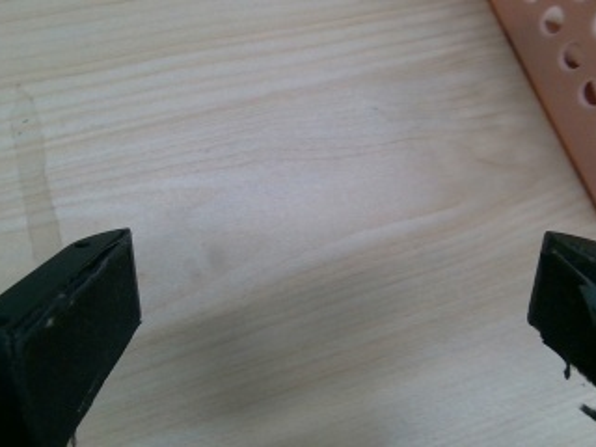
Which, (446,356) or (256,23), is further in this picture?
(256,23)

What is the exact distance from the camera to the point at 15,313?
5.8cm

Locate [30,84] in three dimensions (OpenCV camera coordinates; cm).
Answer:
(-9.9, -5.2, 14.9)

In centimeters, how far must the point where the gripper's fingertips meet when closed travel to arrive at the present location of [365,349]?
4.1

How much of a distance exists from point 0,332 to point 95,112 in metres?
0.11

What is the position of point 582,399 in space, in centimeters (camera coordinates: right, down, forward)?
(9.4, 5.8, 13.3)

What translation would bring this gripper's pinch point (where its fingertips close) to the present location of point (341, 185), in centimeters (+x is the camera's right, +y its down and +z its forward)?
(0.7, -2.1, 3.3)

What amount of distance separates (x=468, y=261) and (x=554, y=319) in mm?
61

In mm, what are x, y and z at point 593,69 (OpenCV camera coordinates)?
(98, -51, 134)

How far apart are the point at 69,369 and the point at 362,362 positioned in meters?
0.09

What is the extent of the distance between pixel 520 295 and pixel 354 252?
6.0cm

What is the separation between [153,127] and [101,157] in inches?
0.83

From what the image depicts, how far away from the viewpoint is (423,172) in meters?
0.15

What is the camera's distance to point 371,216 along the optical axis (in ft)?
0.47

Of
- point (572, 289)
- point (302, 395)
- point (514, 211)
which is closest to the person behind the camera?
point (572, 289)

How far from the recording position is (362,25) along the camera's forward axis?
16.6 centimetres

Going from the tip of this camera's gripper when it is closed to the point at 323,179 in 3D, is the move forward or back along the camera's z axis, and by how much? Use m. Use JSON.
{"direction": "forward", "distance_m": 0.034}

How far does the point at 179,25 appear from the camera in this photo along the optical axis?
16.0 cm

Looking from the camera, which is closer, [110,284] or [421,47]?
[110,284]

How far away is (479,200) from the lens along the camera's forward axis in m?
0.15

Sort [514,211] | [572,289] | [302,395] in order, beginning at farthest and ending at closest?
1. [514,211]
2. [302,395]
3. [572,289]

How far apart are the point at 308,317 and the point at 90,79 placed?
119mm

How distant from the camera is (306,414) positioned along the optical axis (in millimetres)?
126

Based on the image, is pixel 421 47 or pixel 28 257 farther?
pixel 421 47

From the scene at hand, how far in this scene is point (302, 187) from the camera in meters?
0.15

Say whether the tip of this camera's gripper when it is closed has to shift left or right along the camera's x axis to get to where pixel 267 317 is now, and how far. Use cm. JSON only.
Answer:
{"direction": "left", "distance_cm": 1.9}

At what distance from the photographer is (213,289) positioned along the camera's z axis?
5.28 inches
